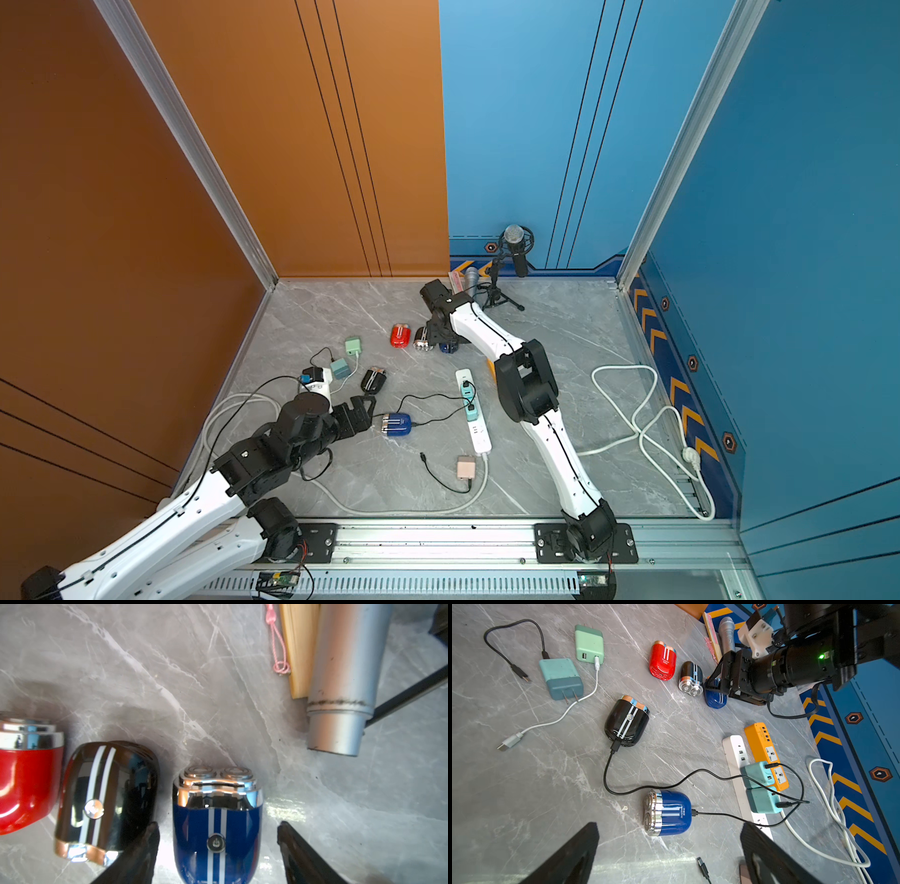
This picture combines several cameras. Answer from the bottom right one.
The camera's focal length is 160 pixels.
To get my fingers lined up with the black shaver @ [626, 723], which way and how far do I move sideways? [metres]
left 0.064 metres
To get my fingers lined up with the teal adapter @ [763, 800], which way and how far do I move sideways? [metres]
right 0.164 metres
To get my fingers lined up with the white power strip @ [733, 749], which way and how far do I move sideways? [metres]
right 0.132 metres
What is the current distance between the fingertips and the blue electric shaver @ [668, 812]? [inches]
4.9 inches
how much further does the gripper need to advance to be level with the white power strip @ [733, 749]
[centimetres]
22.7 centimetres
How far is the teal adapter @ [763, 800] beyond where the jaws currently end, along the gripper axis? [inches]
5.5 inches
